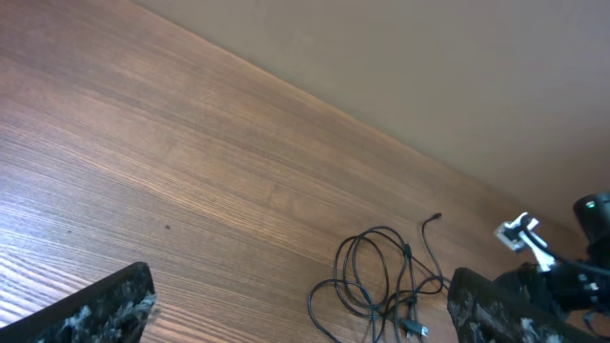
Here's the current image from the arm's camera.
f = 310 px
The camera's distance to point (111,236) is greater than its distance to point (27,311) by 6.7 centimeters.
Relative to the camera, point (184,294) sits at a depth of 35.1 centimeters.
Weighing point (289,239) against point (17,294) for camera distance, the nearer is point (17,294).
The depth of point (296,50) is 64.8 centimeters.
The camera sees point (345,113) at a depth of 72.6 centimeters.
